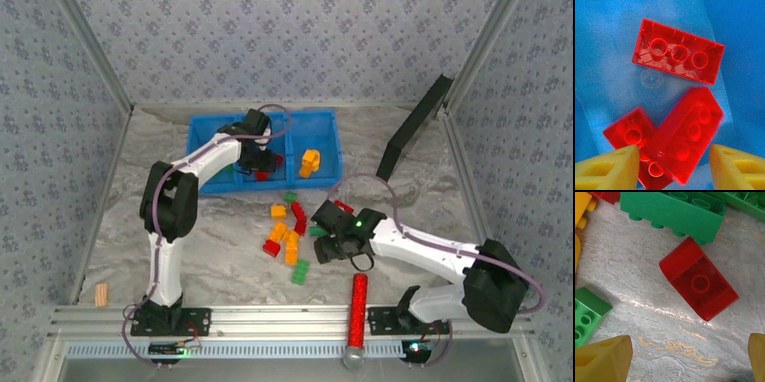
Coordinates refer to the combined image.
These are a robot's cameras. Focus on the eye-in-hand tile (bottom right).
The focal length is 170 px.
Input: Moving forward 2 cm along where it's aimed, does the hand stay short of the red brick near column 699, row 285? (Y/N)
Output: Y
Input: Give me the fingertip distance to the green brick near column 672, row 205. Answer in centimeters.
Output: 8 cm
